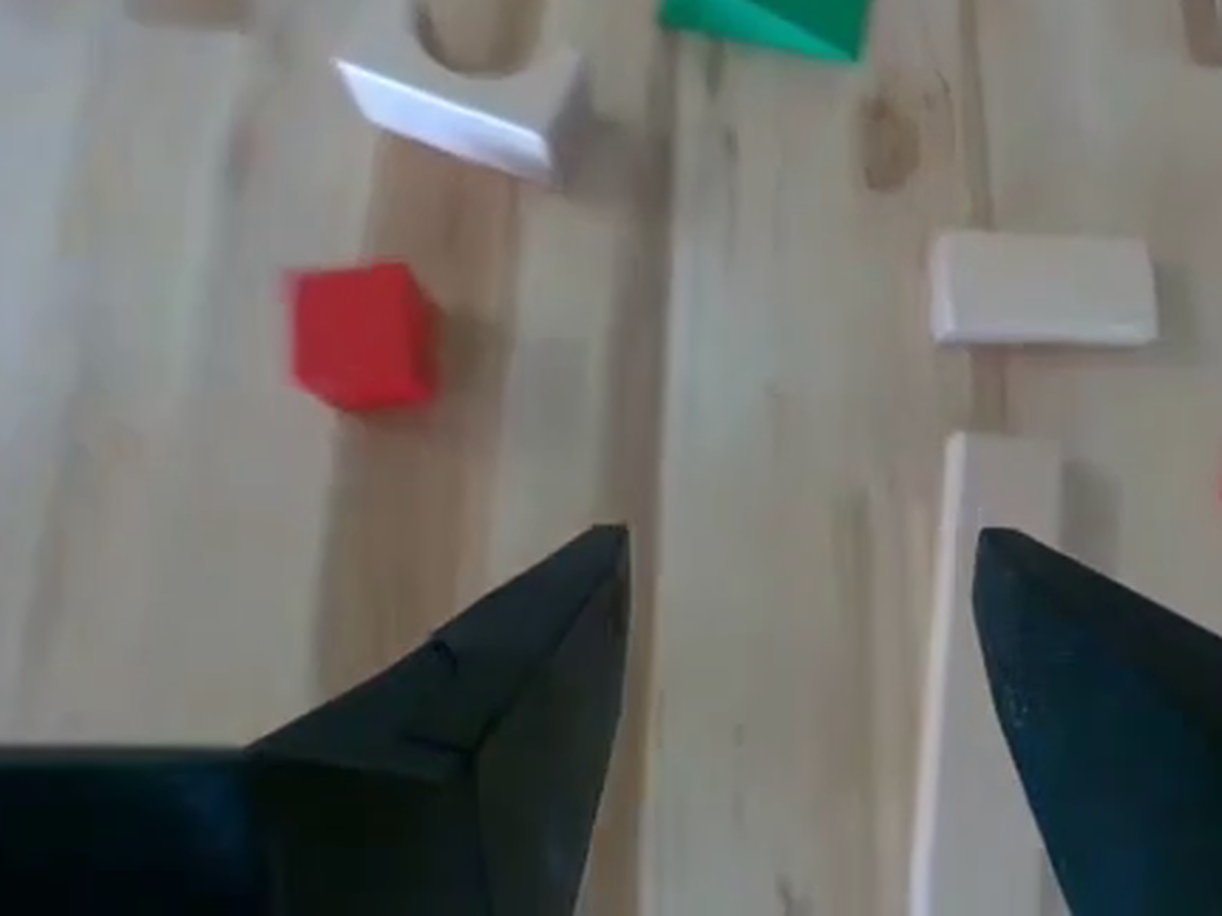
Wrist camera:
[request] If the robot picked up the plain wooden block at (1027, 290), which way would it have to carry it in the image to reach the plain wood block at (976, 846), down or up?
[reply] down
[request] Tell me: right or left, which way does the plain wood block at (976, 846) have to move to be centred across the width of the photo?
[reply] left
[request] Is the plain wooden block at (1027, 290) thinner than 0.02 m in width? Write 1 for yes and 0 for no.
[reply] 0
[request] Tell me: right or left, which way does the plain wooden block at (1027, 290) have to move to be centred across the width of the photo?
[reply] left
